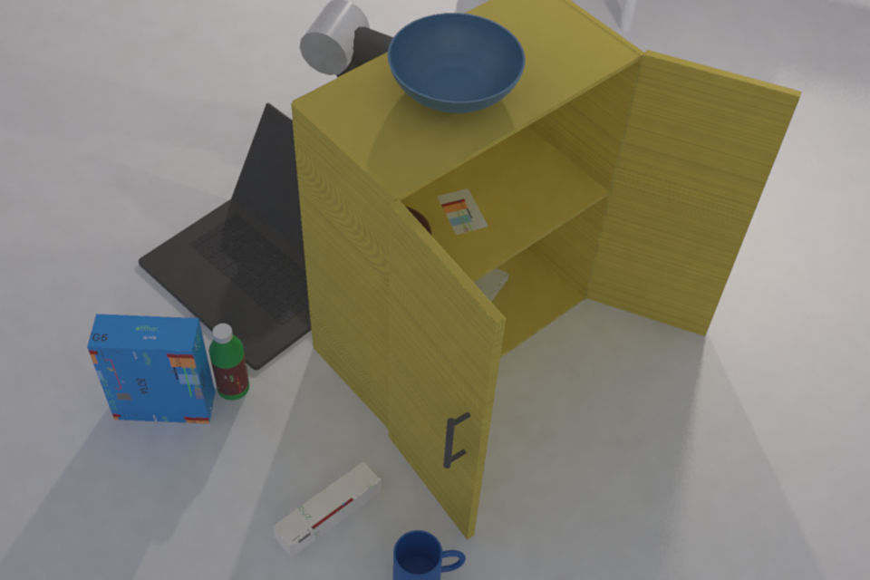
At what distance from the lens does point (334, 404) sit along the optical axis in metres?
1.85

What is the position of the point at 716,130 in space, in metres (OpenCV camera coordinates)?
(0.416, -0.236, 1.611)

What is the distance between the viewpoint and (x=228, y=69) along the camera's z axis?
2.37 metres

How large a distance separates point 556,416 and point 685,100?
57.9 centimetres

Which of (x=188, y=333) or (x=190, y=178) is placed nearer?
(x=188, y=333)

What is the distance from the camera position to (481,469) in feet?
5.05

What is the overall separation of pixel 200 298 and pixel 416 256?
2.369ft

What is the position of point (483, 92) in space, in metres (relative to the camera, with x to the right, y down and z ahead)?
(0.066, -0.269, 1.490)

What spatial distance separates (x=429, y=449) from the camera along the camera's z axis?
166.2 cm

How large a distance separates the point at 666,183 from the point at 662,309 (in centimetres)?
30.7

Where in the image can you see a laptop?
(246,252)

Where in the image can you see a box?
(152, 368)

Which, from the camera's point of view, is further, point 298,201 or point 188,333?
point 298,201

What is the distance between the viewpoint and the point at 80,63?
2.36 meters

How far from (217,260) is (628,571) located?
0.92 meters

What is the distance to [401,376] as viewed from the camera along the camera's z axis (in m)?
1.62

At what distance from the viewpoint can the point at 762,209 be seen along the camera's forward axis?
2.17 m

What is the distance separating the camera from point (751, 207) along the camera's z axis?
66.78 inches

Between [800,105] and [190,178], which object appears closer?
[190,178]
